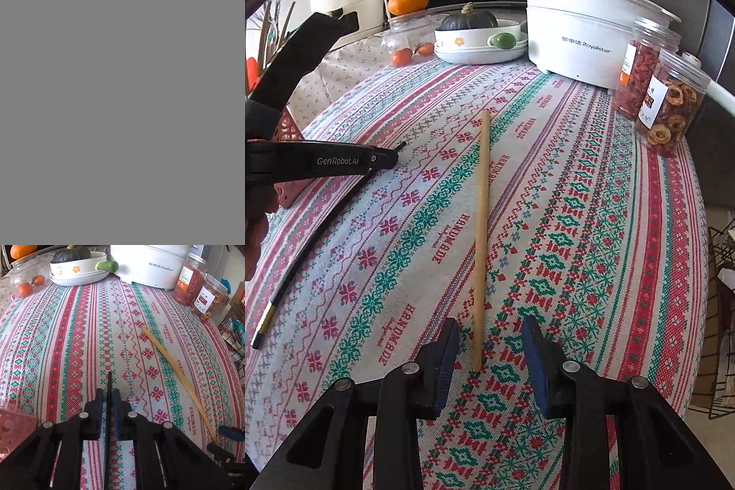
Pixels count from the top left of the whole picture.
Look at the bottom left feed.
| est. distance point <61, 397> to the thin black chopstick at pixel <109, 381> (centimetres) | 6 |
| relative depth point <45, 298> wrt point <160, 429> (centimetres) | 12 |
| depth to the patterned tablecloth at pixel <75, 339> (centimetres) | 15 |
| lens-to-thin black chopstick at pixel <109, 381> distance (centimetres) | 13 |
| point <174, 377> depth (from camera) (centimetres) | 15 |
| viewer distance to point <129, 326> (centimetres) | 18 |
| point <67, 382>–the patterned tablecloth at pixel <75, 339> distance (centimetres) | 7 |
